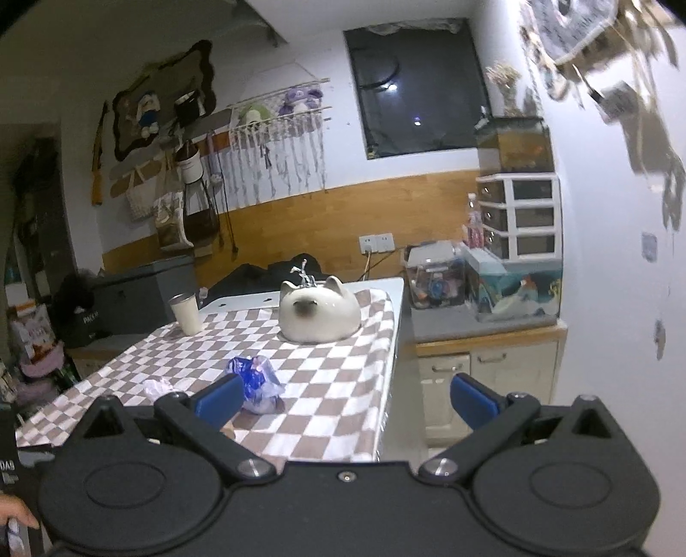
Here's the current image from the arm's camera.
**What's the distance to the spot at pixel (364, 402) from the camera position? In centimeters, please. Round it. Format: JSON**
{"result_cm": 40}

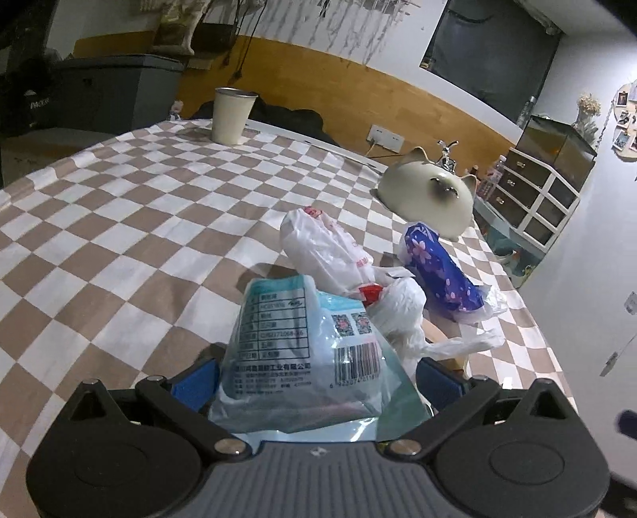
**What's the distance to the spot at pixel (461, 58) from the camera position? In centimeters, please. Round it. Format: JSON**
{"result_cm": 101}

